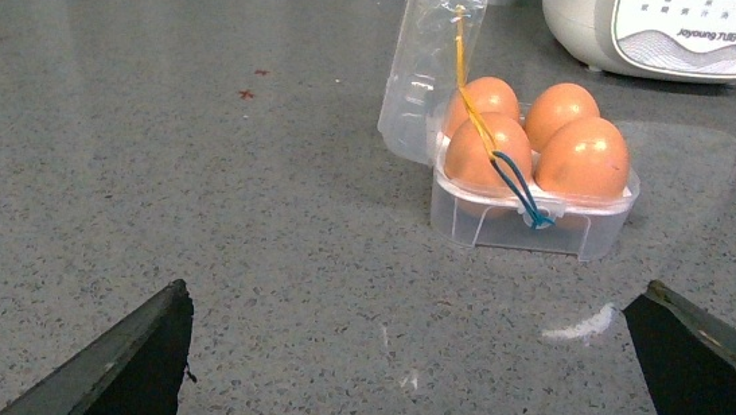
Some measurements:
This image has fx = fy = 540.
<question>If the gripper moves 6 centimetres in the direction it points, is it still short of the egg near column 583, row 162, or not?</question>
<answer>Yes.</answer>
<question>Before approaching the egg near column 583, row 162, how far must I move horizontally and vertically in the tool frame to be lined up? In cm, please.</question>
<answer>9.2 right, 4.3 down</answer>
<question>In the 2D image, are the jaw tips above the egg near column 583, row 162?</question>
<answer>No.</answer>
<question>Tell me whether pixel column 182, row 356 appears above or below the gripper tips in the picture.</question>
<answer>Below.</answer>
